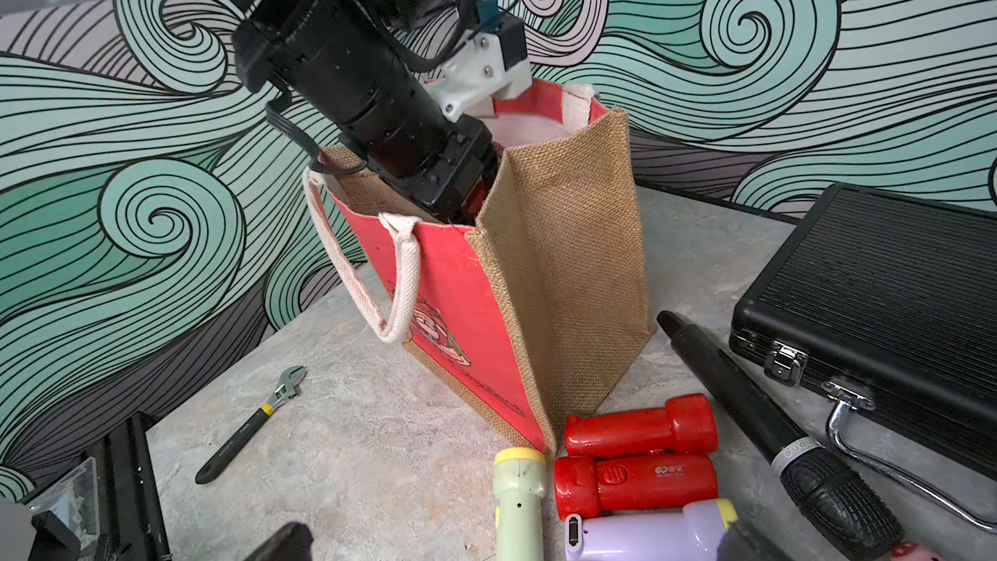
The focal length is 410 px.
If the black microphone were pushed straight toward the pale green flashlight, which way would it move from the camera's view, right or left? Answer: left
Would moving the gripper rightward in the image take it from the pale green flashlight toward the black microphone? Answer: yes
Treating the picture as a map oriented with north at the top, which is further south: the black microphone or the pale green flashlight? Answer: the pale green flashlight
